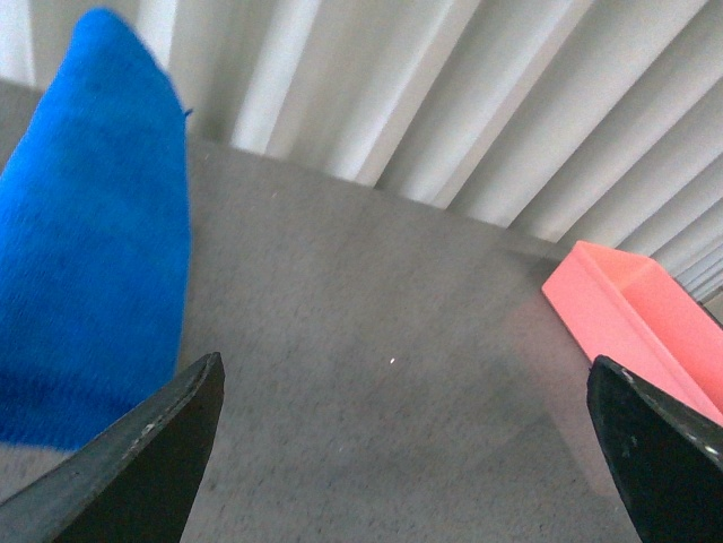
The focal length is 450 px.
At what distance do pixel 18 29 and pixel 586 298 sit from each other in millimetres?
805

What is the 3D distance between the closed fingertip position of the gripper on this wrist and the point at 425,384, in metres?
0.398

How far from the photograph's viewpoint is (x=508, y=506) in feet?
1.387

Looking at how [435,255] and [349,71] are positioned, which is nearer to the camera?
[349,71]

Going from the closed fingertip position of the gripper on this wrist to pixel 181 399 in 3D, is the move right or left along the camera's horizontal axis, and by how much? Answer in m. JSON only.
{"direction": "left", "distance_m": 0.041}

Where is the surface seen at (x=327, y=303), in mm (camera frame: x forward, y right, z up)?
(502, -37, -28)

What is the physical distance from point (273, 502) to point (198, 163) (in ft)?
1.396

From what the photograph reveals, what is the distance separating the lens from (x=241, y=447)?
34.4 centimetres

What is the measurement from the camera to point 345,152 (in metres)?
0.712

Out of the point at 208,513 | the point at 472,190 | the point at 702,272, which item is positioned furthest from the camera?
the point at 702,272

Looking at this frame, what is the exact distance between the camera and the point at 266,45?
1.859 feet

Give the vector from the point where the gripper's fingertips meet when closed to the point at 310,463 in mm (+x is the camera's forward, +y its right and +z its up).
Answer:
(259, -50, -127)

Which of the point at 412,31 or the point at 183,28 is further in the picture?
the point at 412,31

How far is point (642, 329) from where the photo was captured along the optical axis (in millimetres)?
584

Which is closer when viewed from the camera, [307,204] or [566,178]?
[307,204]

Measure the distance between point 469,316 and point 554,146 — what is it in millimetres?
362

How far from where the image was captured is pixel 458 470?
0.426m

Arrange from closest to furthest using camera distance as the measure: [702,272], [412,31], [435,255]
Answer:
[412,31] < [435,255] < [702,272]

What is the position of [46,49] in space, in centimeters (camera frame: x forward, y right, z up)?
(51.7, -36.3, 26.4)

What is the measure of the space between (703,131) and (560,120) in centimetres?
29.5

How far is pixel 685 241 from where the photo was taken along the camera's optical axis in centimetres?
101.5

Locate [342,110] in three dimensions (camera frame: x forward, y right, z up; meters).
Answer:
(0.672, -0.027, 0.250)

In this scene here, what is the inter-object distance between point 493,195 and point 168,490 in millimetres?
838

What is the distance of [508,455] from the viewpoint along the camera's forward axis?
1.539ft

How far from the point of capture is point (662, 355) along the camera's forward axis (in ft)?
1.814

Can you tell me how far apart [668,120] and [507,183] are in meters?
0.273

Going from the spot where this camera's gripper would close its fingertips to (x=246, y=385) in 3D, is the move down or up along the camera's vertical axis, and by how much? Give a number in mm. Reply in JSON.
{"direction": "down", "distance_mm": 70}
